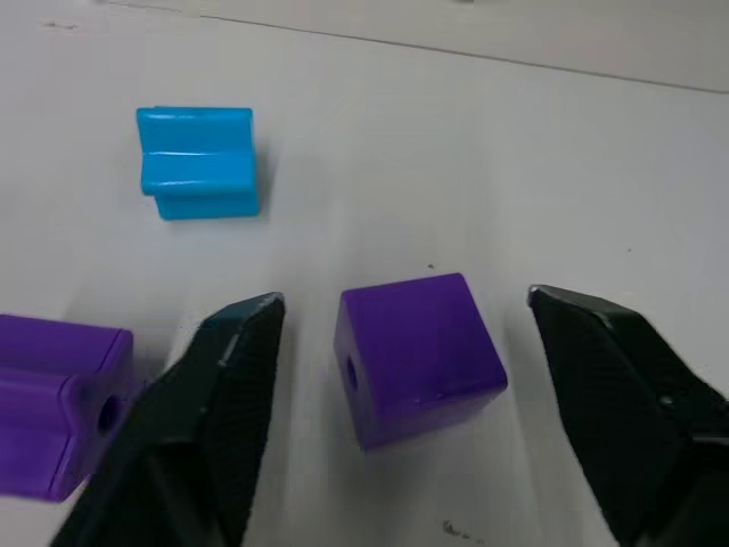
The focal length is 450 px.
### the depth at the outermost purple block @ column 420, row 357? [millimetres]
92

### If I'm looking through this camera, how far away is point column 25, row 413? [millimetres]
78

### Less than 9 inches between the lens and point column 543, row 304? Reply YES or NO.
YES.

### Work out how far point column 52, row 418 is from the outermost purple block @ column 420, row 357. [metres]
0.069

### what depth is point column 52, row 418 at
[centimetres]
7.8

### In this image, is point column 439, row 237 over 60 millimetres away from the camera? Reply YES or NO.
YES.

